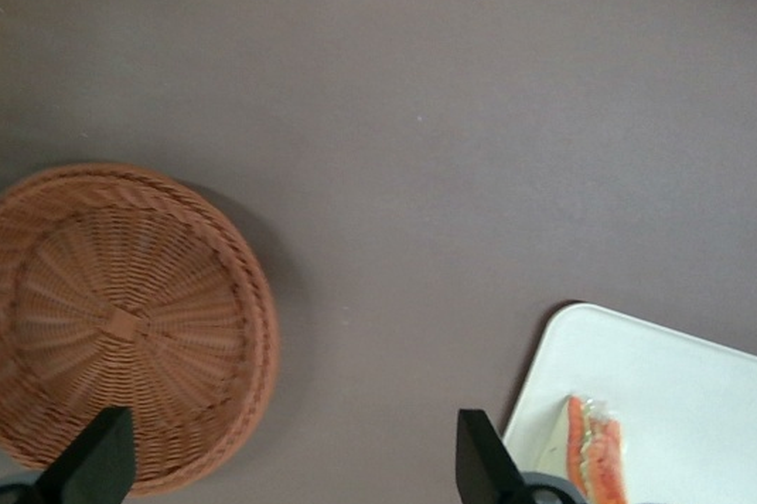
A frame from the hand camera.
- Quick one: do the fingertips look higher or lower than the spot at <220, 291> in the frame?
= Lower
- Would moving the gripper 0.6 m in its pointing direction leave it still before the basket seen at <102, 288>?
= No
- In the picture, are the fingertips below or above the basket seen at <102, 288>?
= Below
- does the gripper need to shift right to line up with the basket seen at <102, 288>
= No
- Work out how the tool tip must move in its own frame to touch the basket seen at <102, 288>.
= 0.202 m to the left, then 0.048 m down, then 0.331 m forward
